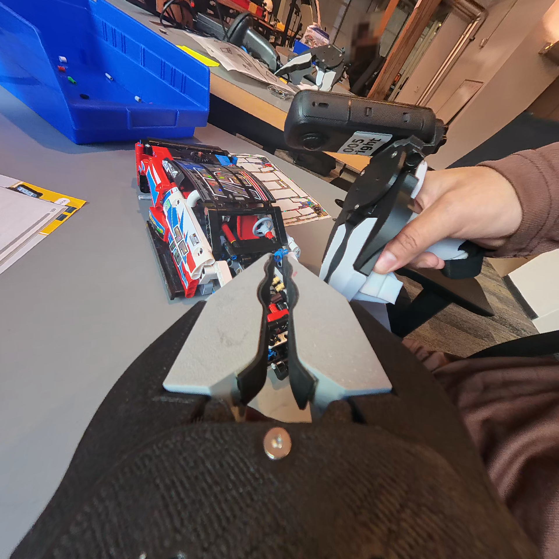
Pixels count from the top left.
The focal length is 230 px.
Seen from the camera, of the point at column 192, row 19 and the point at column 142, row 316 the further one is the point at column 192, row 19.
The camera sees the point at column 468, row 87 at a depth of 439.5 cm.
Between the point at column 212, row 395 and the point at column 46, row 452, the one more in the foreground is the point at column 212, row 395.
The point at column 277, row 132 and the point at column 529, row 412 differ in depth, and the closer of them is the point at column 529, row 412.
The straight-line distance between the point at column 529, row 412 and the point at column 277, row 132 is 56.0 cm.
